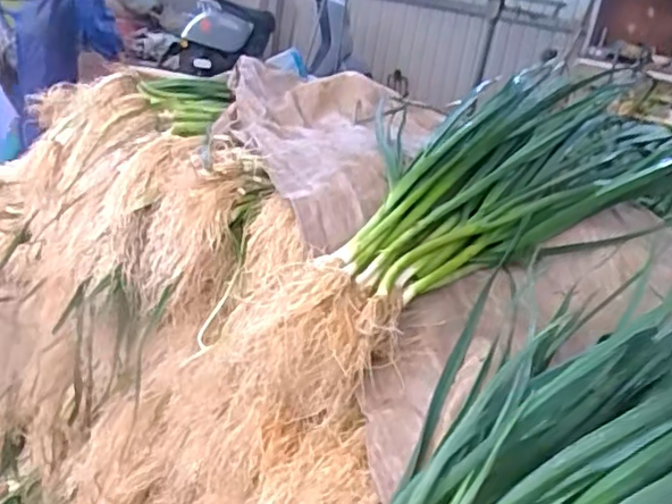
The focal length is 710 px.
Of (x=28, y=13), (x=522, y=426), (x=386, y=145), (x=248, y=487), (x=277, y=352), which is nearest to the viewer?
(x=522, y=426)

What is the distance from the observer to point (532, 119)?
2.711ft

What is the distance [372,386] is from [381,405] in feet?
0.070

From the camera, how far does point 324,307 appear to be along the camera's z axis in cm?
59.8

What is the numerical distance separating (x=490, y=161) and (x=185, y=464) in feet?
1.549

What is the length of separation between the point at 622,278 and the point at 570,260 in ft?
0.179

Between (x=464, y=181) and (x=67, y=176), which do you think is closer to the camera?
(x=464, y=181)

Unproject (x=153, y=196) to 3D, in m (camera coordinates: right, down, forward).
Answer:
(-0.216, -0.065, 0.830)

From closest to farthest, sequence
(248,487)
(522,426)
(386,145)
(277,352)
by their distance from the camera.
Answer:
(522,426) → (277,352) → (248,487) → (386,145)

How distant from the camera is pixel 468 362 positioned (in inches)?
23.58

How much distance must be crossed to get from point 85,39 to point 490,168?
6.478 feet

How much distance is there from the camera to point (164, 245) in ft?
2.620

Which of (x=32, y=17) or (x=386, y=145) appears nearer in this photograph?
(x=386, y=145)

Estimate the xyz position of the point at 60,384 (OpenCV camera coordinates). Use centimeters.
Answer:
(-43.9, 21.1, 111.0)

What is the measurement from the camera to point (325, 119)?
3.389 feet

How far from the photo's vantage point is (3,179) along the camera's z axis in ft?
4.709

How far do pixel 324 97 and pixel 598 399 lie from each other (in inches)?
27.45

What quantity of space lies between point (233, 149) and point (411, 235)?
296 mm

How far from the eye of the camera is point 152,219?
824 millimetres

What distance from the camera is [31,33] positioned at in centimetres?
230.7

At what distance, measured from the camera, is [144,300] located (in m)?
0.861

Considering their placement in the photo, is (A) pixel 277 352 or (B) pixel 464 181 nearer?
(A) pixel 277 352

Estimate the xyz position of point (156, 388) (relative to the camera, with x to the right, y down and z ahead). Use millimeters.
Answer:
(-229, 174, 892)
